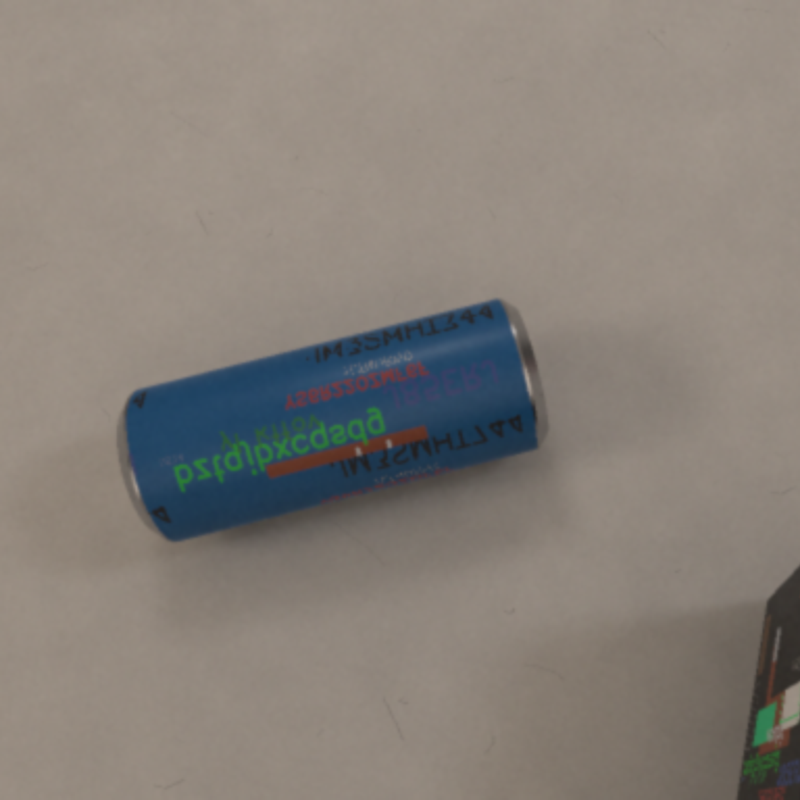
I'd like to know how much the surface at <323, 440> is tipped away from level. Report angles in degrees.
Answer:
39°
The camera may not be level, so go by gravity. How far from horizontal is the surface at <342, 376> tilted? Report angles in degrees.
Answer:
2°
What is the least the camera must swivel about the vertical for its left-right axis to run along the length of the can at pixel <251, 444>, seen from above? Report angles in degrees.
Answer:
12°
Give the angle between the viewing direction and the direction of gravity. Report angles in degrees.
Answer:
28°
